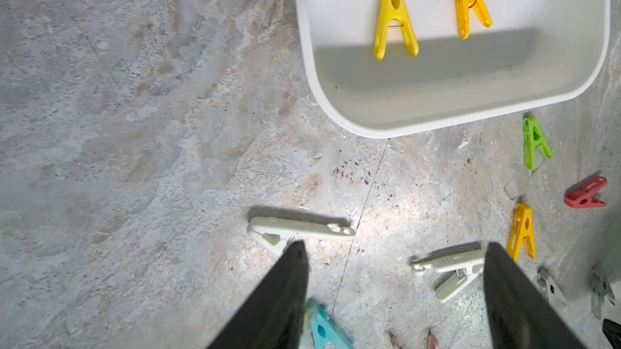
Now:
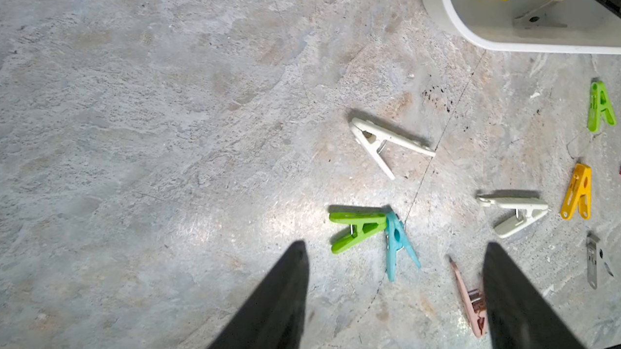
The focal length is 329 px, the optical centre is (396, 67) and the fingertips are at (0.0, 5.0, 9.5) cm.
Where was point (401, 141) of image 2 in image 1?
[311, 232]
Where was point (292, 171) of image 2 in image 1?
[187, 291]
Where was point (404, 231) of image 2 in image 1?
[330, 323]
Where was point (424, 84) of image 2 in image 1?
[334, 161]
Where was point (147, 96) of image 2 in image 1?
out of view
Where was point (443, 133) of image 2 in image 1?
[363, 208]
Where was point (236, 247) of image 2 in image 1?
out of view
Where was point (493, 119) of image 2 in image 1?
[419, 180]
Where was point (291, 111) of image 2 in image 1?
[175, 227]
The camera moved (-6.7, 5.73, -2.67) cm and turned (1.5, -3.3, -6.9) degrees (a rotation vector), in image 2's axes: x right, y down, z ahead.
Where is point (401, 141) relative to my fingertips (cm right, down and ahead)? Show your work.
Match in image 1: (311, 232)
Lens distortion: small
Corrected for the turn = (311, 232) rotated by (-1.5, 3.3, 6.9) degrees = (310, 230)
Parallax in x = 310 - 401 = -91 px
Pixels from centre = 310 - 396 = -86 px
Depth = (focal length · move right - pixels from centre · move ahead) / parallax = (329 · (-6.7) - (-86) · (-2.67)) / (-91) = (-2204.3 - 229.62) / (-91) = -2433.92 / (-91) = 26.7 cm
Right of the camera ≈ 0.4 cm
Down from the camera ≈ 5.6 cm
Offset = (right, down, depth) - fingertips = (0.4, 5.6, 26.7) - (0.0, 5.0, 9.5) = (0.4, 0.6, 17.2) cm
Between the fingers? no
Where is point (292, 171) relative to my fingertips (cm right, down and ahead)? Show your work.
Match in image 1: (187, 291)
Lens distortion: small
Corrected for the turn = (187, 291) rotated by (-1.5, 3.3, 6.9) degrees = (184, 270)
Parallax in x = 184 - 292 = -108 px
Pixels from centre = 184 - 396 = -212 px
Depth = (focal length · move right - pixels from centre · move ahead) / parallax = (329 · (-6.7) - (-212) · (-2.67)) / (-108) = (-2204.3 - 566.04) / (-108) = -2770.34 / (-108) = 25.7 cm
Right of the camera ≈ -8.0 cm
Down from the camera ≈ 7.6 cm
Offset = (right, down, depth) - fingertips = (-8.0, 7.6, 25.7) - (0.0, 5.0, 9.5) = (-8.0, 2.6, 16.2) cm
Between the fingers? no
